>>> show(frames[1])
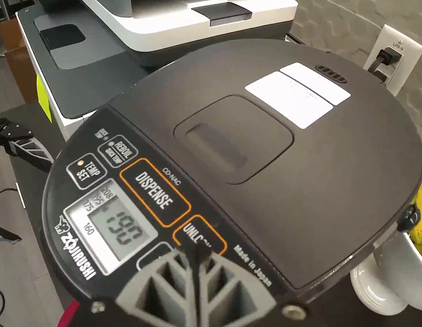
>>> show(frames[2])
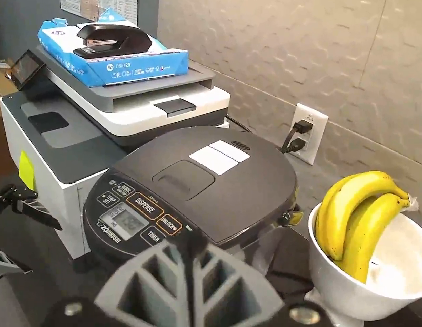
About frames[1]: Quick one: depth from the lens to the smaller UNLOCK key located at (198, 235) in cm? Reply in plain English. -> The depth is 13.2 cm.
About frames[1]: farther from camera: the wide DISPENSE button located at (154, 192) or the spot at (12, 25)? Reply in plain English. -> It's the spot at (12, 25).
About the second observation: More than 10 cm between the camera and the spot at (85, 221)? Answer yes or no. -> Yes.
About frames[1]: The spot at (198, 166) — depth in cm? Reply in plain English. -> It's 15.5 cm away.
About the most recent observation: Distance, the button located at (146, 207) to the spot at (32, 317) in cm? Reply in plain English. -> It's about 39.0 cm.
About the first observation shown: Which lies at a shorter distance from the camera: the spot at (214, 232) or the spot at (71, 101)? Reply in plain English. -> the spot at (214, 232)
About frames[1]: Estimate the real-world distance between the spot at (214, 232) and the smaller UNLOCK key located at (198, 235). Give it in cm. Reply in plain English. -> Around 0.8 cm.
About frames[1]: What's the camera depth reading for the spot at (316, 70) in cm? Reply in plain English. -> About 23.2 cm from the camera.
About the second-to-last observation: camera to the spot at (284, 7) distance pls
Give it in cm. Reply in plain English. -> I'd estimate 40.9 cm.
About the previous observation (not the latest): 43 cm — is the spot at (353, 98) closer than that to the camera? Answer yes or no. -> Yes.
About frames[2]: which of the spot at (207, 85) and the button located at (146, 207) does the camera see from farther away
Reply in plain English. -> Looks like the spot at (207, 85).
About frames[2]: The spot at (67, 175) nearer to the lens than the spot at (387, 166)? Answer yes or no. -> Yes.
